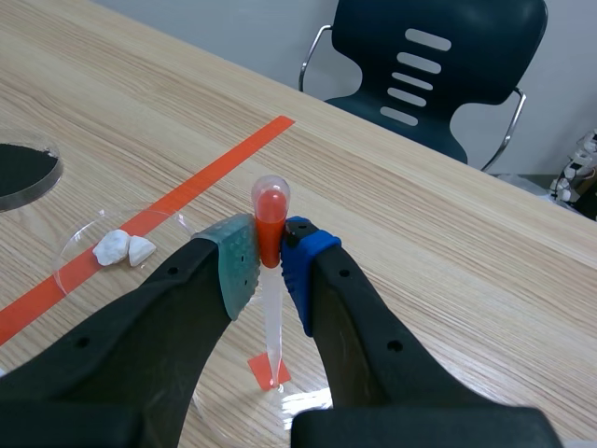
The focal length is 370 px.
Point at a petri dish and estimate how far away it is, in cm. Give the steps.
Position in the image: (91, 291)
Edge pixels: (64, 293), (155, 210)
Span in pixels = sqrt((155 - 64)^2 + (293 - 210)^2) = 123 px
Physical span: about 8.5 cm
Depth = focal length * physical span / span in pixels = 370 * 8.5 / 123 = 25.6 cm
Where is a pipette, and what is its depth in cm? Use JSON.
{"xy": [270, 193], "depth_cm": 10.8}
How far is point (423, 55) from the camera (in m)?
0.866
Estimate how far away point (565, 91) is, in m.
1.206
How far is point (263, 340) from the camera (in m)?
0.228
